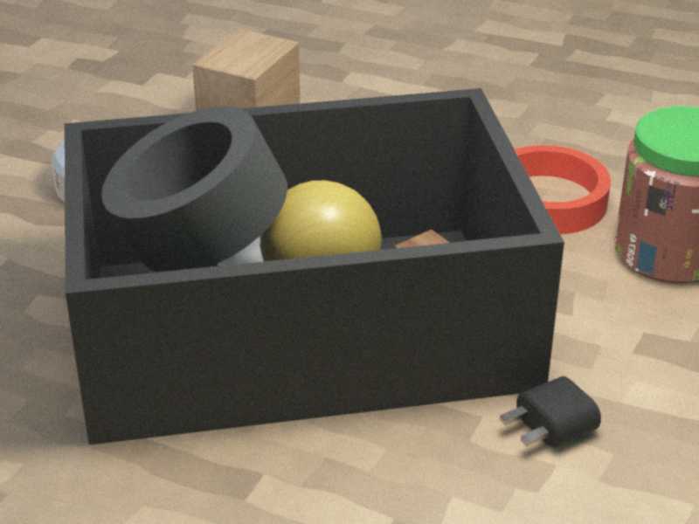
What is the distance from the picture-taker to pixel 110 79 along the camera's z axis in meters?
1.233

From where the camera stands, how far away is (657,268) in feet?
3.167

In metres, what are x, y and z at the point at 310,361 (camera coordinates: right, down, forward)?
(-0.024, 0.062, 0.827)

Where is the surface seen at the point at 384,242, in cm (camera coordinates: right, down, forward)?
(2.7, -1.5, 101.2)

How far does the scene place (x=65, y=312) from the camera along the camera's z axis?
3.103ft

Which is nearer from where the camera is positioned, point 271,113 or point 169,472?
point 169,472

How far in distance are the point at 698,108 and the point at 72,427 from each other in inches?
19.63

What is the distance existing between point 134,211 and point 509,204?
0.249 metres

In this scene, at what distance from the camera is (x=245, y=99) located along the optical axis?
3.521 feet

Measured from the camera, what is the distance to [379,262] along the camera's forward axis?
2.599 feet

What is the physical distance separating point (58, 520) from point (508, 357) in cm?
29.8

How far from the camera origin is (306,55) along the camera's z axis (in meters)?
1.272

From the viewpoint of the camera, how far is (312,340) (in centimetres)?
81.8

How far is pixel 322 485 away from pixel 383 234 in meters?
0.263

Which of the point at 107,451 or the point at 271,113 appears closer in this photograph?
the point at 107,451

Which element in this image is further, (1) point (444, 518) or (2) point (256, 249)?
(2) point (256, 249)

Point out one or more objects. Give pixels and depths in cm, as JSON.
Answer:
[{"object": "charger", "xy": [555, 412], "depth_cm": 82.6}]

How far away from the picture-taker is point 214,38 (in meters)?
1.301
